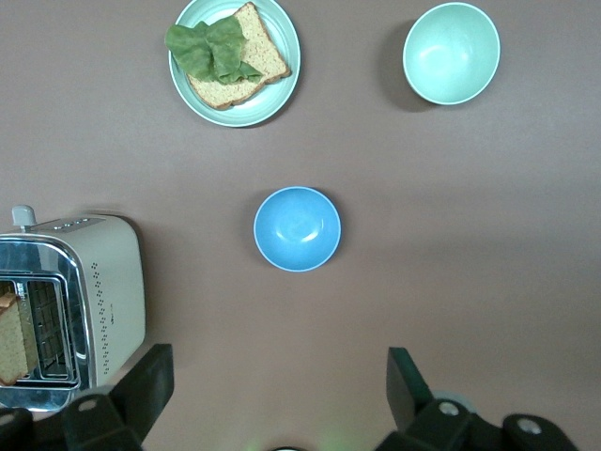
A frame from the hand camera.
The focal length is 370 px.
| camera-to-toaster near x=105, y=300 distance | 51.7 cm |
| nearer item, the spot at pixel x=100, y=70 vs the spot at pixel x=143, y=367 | The spot at pixel x=143, y=367 |
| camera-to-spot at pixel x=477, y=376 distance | 66.0 cm |
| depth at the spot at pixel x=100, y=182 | 61.3 cm |
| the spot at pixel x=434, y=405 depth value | 10.9 cm |
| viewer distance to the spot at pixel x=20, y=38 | 57.1 cm |
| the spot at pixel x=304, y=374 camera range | 67.2 cm |
